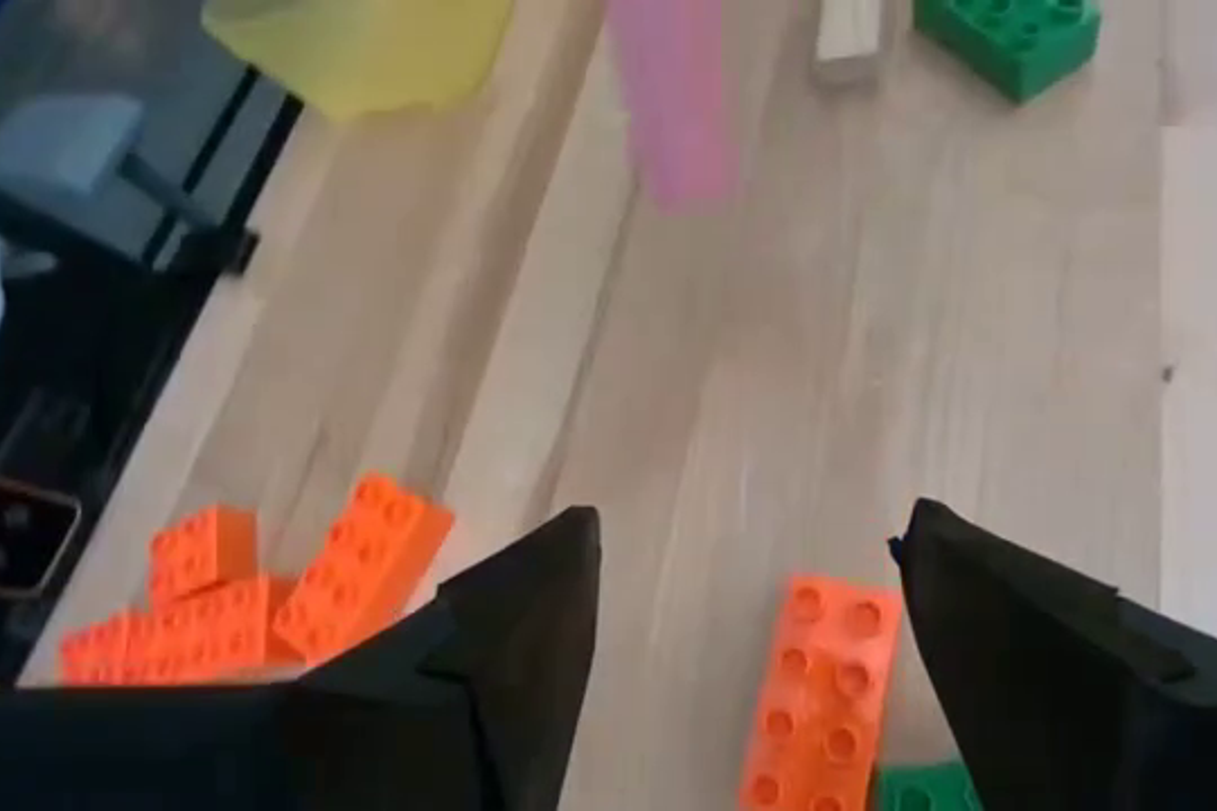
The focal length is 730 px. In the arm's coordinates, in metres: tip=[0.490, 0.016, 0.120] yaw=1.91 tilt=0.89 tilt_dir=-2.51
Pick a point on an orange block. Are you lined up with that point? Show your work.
Orange block: pixel (823, 690)
Spot straight below the gripper: (849, 642)
Offset right in the picture ≈ -0.008 m
Offset up in the picture ≈ -0.011 m
Picture right, in the arm's axes = (cos(yaw), sin(yaw)) = (cos(1.91), sin(1.91)) = (-0.333, 0.943)
Picture up, in the arm's axes = (-sin(yaw), cos(yaw)) = (-0.943, -0.333)
Move = offset right * picture right + offset up * picture up = -0.008 * (-0.333, 0.943) + (-0.011) * (-0.943, -0.333) = (0.013, -0.004) m
Target = tip + move = (0.490, 0.016) + (0.013, -0.004) = (0.503, 0.012) m
Distance to move = sqrt(0.013^2 + (-0.004)^2) = 0.014 m
Lined up (within 0.02 m)? 0.014 < 0.02, so yes
